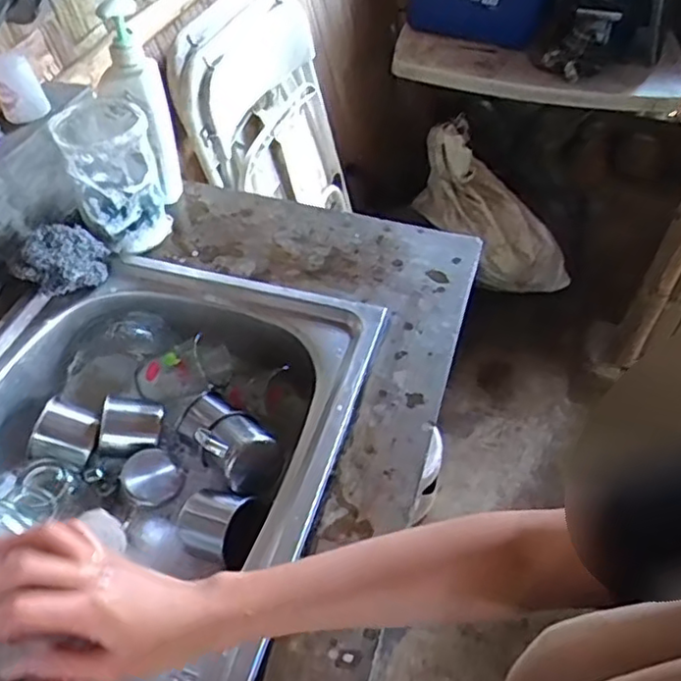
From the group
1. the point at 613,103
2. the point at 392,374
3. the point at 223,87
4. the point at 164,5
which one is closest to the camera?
the point at 392,374

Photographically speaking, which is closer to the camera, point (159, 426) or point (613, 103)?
point (159, 426)

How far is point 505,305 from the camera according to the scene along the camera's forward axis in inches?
76.20

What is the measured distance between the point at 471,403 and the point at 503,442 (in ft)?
0.409

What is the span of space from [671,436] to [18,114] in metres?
1.645

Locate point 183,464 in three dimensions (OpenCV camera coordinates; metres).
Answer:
(-0.169, 0.133, 0.695)

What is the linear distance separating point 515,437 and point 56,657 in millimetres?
1428

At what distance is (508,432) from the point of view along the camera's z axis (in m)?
1.653

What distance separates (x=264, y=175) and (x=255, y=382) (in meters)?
0.564

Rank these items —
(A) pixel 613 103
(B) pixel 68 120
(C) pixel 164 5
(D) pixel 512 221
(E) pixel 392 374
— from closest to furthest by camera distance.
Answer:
(E) pixel 392 374, (B) pixel 68 120, (C) pixel 164 5, (A) pixel 613 103, (D) pixel 512 221

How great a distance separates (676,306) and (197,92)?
3.766ft

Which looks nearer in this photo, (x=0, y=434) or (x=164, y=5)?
(x=0, y=434)

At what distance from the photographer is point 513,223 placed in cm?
181.9

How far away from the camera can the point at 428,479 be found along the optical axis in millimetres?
1405

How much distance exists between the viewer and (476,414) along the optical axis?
1657 millimetres

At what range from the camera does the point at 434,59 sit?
66.90 inches

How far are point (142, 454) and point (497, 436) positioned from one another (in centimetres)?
113.9

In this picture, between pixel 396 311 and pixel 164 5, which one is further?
pixel 164 5

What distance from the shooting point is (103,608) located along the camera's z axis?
0.357 m

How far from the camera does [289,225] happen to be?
32.69 inches

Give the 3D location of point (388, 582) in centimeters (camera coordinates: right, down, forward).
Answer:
(3.0, 15.1, 40.5)

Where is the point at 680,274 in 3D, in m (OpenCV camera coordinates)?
(0.764, -0.149, 1.457)

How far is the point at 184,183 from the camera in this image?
2.915 ft
